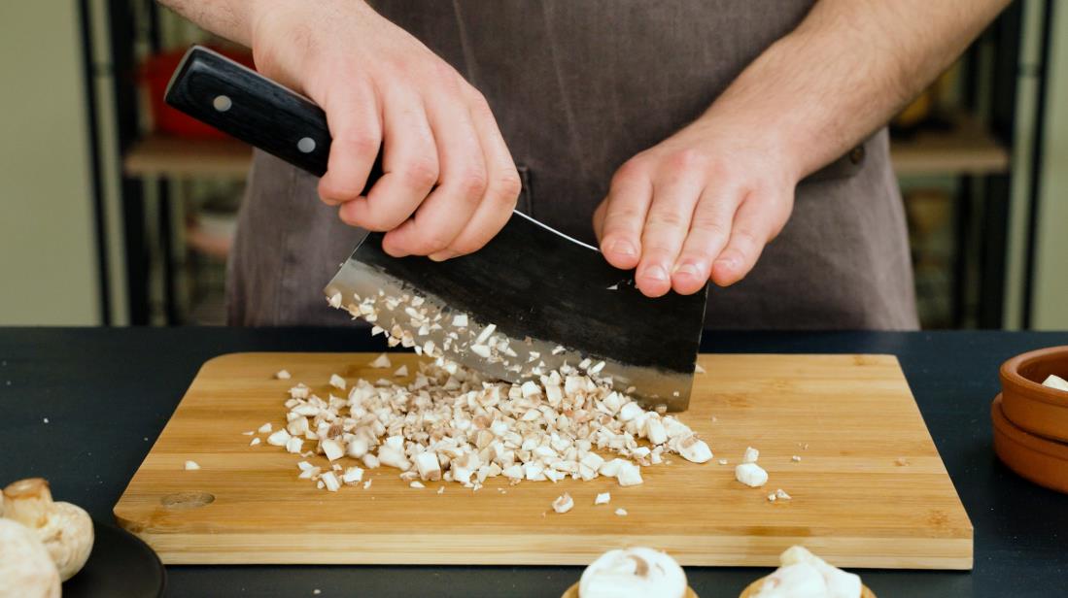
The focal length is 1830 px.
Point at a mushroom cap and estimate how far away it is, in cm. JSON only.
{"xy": [67, 537], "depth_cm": 78.0}
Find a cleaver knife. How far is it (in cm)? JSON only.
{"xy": [474, 290], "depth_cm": 102.7}
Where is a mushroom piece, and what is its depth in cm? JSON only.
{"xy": [634, 576], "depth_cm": 76.8}
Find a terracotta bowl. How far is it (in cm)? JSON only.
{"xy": [575, 591], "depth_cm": 78.0}
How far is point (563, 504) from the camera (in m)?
0.897
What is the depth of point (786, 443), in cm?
98.2
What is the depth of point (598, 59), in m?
1.200
